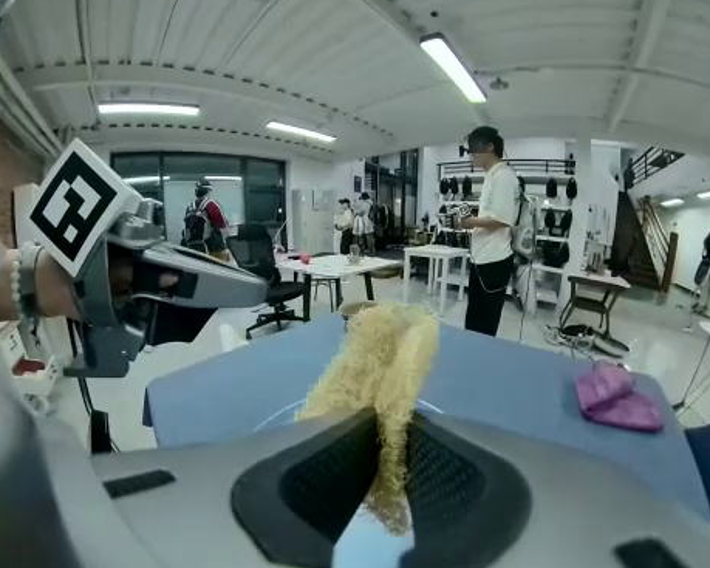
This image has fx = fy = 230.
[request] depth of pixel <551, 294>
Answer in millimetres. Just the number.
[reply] 2555
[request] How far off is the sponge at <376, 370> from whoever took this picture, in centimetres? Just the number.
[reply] 11.4
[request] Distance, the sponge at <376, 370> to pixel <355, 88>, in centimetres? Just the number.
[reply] 350.2
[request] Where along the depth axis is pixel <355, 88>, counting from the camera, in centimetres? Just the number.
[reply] 251.6
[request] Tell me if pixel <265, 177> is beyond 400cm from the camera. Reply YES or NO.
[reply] YES.
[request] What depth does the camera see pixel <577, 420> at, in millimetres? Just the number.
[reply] 207
